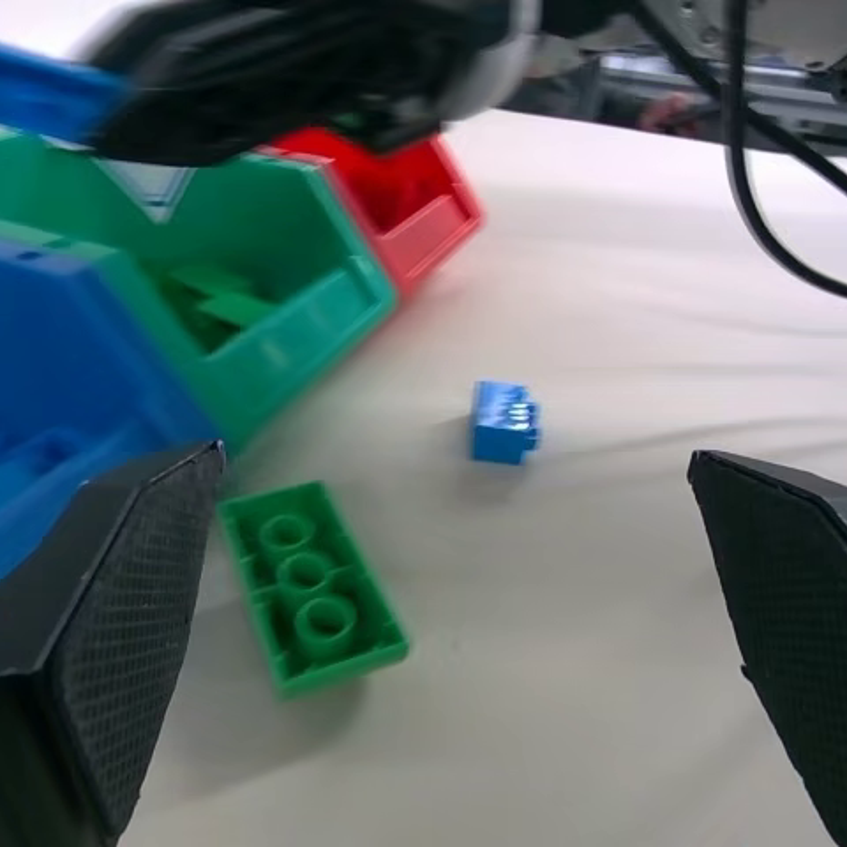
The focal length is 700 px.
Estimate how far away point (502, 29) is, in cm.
18.2
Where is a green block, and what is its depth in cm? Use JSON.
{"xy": [325, 622], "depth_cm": 16.2}
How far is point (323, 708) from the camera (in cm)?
16.8
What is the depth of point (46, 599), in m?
0.061
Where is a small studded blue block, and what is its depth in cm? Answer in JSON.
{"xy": [505, 413], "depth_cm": 24.7}
